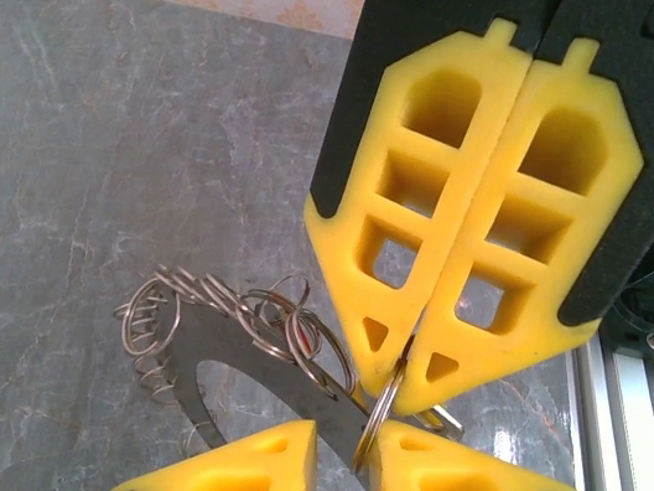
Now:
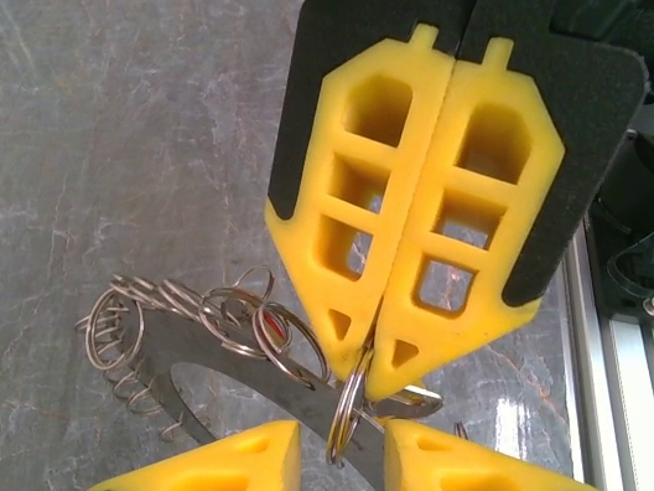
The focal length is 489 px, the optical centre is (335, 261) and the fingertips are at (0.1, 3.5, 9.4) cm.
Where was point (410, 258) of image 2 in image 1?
[460, 267]
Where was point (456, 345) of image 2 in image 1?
[501, 363]
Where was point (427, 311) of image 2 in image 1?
[472, 326]
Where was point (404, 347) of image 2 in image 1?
[442, 362]
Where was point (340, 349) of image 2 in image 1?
[372, 360]
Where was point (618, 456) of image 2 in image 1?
[621, 488]
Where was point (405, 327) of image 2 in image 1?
[446, 341]
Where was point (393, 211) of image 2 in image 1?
[447, 216]
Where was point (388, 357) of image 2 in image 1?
[422, 371]
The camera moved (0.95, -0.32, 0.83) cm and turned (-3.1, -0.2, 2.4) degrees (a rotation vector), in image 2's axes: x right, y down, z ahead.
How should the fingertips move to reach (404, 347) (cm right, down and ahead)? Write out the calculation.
In image 1: (442, 362)
Lens distortion: small
Corrected for the turn = (442, 362) rotated by (3.1, 0.2, -2.4) degrees = (446, 330)
Parallax in x = 446 - 404 = 42 px
Pixels from centre = 446 - 335 = 111 px
Depth = (focal length * move right - pixels from centre * move ahead) / parallax = (489 * 0.95 - 111 * 0.83) / 42 = (464.55 - 92.13) / 42 = 372.42 / 42 = 8.9 cm
Right of the camera = (x - centre x) * depth / focal length = (404 - 335) * 8.9 / 489 = 1.3 cm
Down from the camera = (y - centre y) * depth / focal length = (347 - 261) * 8.9 / 489 = 1.6 cm
From the fingertips = (right, down, depth) - fingertips = (1.3, 1.6, 8.9) - (0.1, 3.5, 9.4) = (1.2, -1.9, -0.5) cm
Between the fingers? no
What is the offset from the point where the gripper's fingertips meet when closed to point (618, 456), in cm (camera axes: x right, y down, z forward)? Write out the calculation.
In image 1: (621, 488)
Lens distortion: small
Corrected for the turn = (621, 488) rotated by (3.1, 0.2, -2.4) degrees = (625, 445)
Parallax in y = 445 - 456 = -11 px
Pixels from centre = 445 - 261 = 184 px
Depth = (focal length * move down - pixels from centre * move ahead) / parallax = (489 * (-0.32) - 184 * 0.83) / (-11) = (-156.48 - 152.72) / (-11) = -309.2 / (-11) = 28.1 cm
Right of the camera: about 16.5 cm
Down from the camera: about 11.4 cm
From the fingertips = (right, down, depth) - fingertips = (16.5, 11.4, 28.1) - (0.1, 3.5, 9.4) = (16.4, 7.9, 18.7) cm
Between the fingers? no
